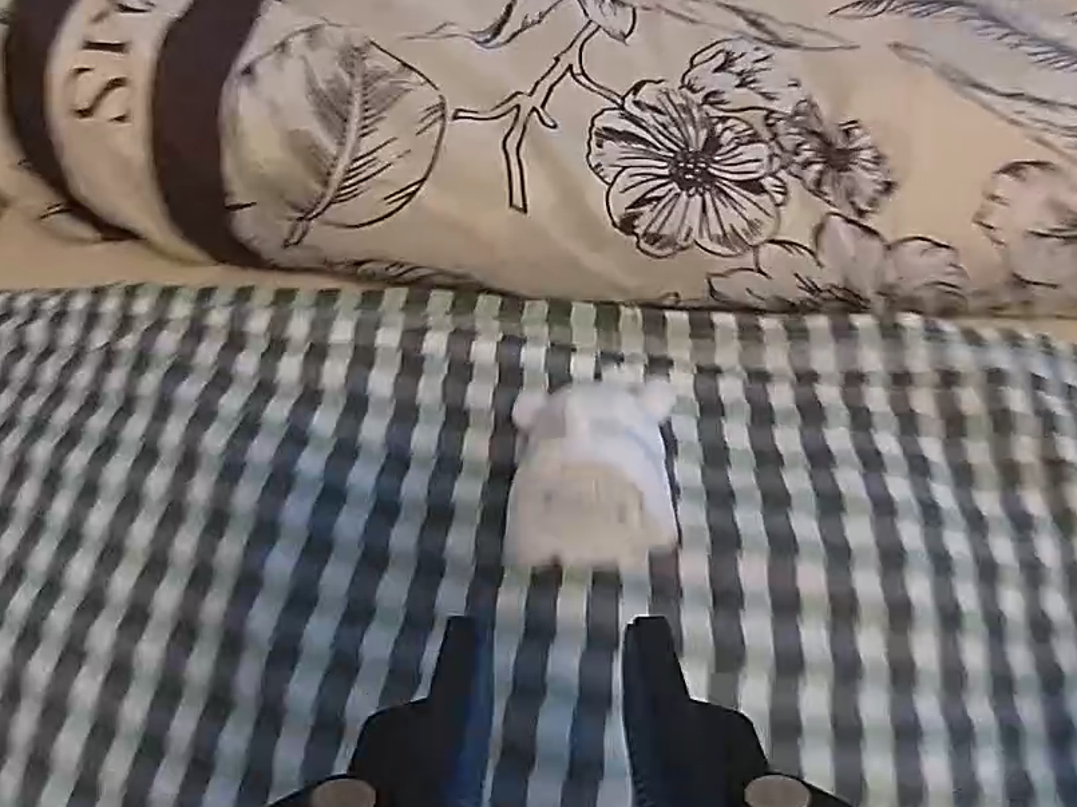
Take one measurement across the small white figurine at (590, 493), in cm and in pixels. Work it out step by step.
Actual size ≈ 5.6 cm
Edges: (590, 380), (590, 568)
Size in pixels = 568 - 380 = 188 px
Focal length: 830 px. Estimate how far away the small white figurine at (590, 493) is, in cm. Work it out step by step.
Distance = focal length × actual size / size in pixels = 830 × 5.6 / 188 = 24.7 cm
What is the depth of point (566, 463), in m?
0.239
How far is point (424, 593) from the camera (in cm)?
24.8
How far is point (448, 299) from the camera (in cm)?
32.0
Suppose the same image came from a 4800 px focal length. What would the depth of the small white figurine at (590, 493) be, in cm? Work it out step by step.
Distance = focal length × actual size / size in pixels = 4800 × 5.6 / 188 = 143.0 cm
